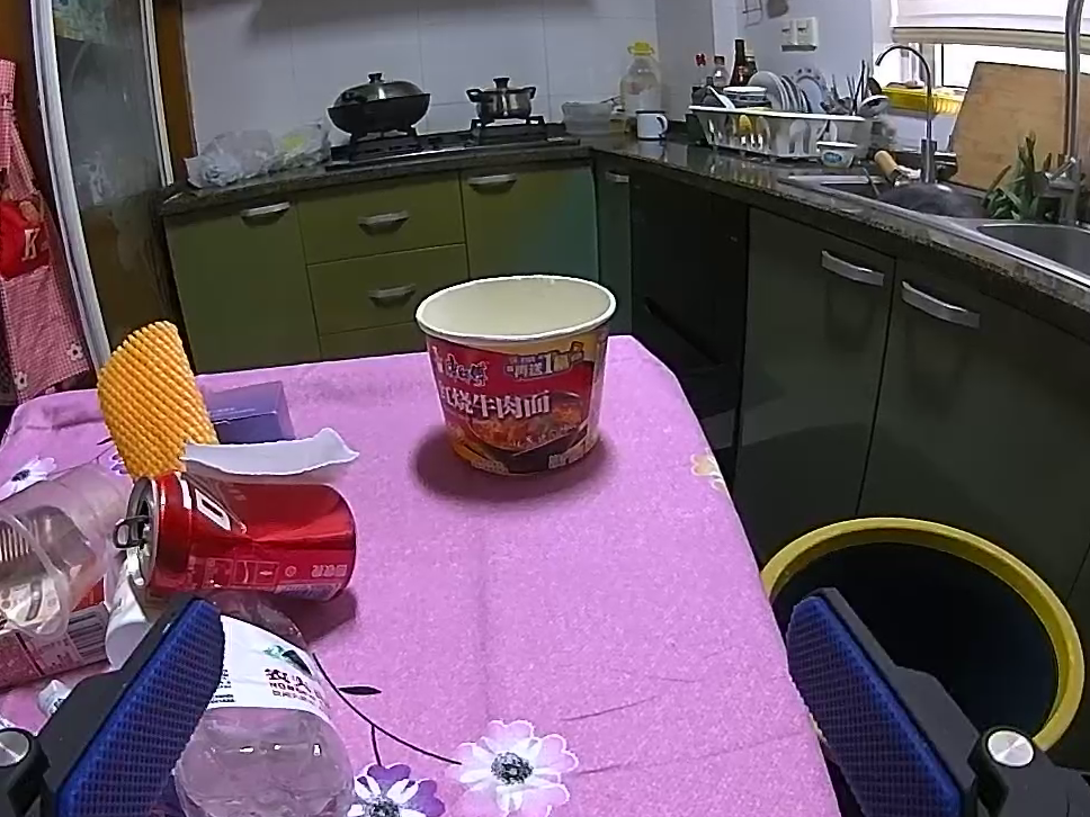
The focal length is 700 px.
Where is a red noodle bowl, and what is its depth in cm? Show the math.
Pixel: (517, 374)
Edges: (432, 374), (604, 374)
Span in pixels = 604 - 432 = 172 px
Real span ≈ 11.1 cm
Depth = focal length × real span / span in pixels = 700 × 11.1 / 172 = 45.2 cm
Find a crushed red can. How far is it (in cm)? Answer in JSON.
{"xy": [239, 537], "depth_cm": 30.2}
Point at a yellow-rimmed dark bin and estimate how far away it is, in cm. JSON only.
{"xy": [1055, 627], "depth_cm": 32.6}
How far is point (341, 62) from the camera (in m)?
2.153
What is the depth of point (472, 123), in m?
2.189
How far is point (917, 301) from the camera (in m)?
0.733
